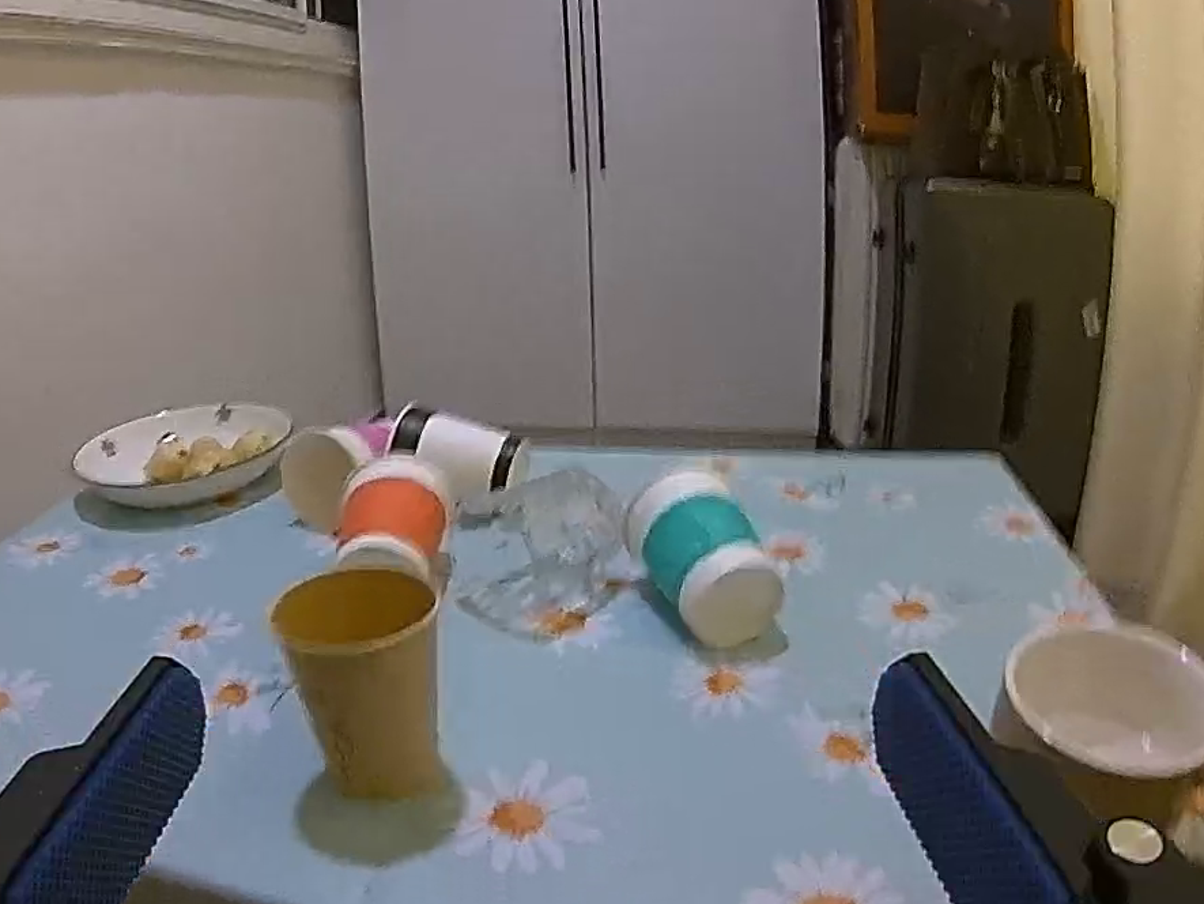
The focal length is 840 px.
**Scanning this image right to left, as in Arabic, would you reach the tan cup at (342, 666) after or before the centre?**
after

**From the camera's view, which side of the teal-sleeved cup at (690, 531) should I push, left or right, to slide it away from the orange-sleeved cup at (395, 507)?**
left

**If this photo were mirrored horizontally, which would appear on the right, the teal-sleeved cup at (690, 531) or the tan cup at (342, 666)?**
the tan cup

